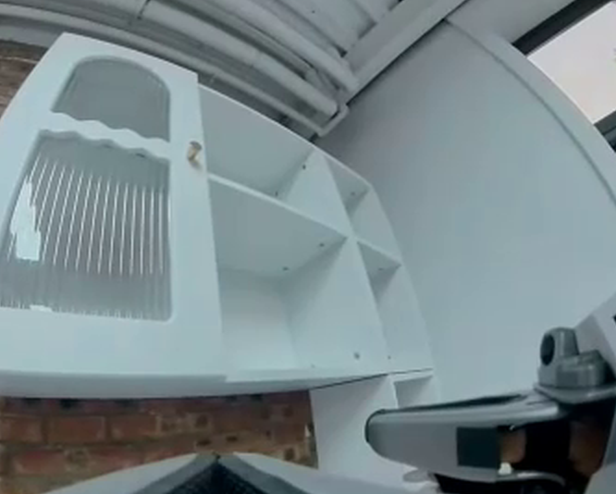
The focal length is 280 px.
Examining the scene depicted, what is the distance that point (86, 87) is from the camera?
13.65 inches

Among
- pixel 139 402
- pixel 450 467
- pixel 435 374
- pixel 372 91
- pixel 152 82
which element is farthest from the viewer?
pixel 372 91

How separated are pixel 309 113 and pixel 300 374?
1.422 meters

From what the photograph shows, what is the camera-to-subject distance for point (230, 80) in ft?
3.978

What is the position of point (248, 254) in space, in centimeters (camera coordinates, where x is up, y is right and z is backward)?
(-1.5, -13.9, -66.7)

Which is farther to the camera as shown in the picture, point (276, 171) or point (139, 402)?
point (276, 171)

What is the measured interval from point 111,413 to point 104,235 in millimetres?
373

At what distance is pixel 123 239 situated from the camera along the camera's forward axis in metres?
0.270

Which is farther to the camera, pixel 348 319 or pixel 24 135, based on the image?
pixel 348 319

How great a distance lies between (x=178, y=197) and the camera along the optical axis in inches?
13.79

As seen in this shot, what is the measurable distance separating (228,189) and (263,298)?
0.350 metres

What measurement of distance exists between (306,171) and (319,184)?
0.258ft

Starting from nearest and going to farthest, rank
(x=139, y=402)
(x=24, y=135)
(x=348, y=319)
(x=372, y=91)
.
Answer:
(x=24, y=135), (x=139, y=402), (x=348, y=319), (x=372, y=91)

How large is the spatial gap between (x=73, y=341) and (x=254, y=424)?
1.847 feet

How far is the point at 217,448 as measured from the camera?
48.8 cm

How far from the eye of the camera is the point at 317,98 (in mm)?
1400

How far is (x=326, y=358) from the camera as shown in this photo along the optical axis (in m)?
0.652

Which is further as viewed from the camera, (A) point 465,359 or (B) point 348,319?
(A) point 465,359

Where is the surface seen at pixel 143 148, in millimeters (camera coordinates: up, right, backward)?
(152, -219, -354)

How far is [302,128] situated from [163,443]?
1702 millimetres

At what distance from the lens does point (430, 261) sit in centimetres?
119.3

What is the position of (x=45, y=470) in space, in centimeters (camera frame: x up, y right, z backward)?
(-36.0, -41.9, -22.3)

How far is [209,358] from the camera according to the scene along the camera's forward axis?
26.6cm
